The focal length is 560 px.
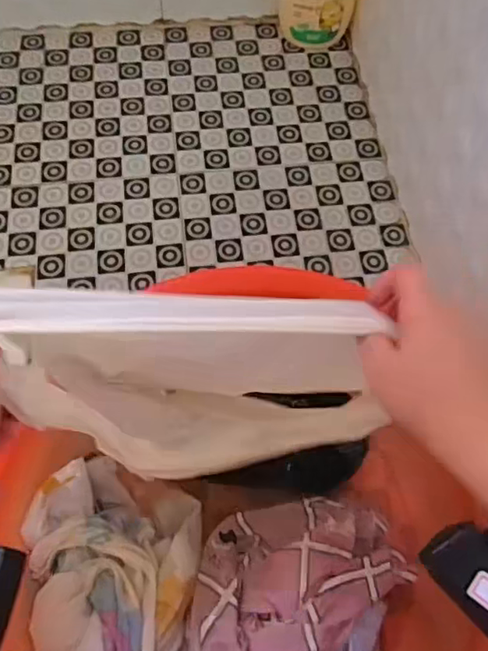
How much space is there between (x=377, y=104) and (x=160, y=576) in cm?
63.9

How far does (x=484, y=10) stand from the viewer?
0.50 m

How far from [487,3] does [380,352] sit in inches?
14.33

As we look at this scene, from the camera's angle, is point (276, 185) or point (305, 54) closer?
point (276, 185)

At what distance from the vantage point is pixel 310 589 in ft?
1.52

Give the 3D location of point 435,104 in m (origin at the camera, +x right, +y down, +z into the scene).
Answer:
(0.212, -0.245, 0.606)

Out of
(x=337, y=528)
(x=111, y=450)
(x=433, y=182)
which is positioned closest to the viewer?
(x=111, y=450)

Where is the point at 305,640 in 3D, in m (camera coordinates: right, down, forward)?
(0.048, 0.240, 0.443)

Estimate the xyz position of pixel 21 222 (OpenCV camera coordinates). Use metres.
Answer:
(-0.275, -0.128, 0.693)

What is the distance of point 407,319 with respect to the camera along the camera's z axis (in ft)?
1.15

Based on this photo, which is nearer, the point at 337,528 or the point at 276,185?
the point at 337,528

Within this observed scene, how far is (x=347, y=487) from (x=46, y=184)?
1.700 ft

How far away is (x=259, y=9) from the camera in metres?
0.84

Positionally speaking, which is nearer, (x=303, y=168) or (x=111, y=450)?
(x=111, y=450)

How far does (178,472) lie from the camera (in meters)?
0.41

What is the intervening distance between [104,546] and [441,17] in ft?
2.00

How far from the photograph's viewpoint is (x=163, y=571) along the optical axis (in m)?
0.47

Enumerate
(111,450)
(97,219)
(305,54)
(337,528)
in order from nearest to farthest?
(111,450)
(337,528)
(97,219)
(305,54)

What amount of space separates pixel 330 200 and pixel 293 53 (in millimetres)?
270

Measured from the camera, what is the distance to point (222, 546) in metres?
0.49

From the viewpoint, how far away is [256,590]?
474 millimetres

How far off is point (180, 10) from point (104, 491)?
0.70m

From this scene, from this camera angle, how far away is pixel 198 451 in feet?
1.41
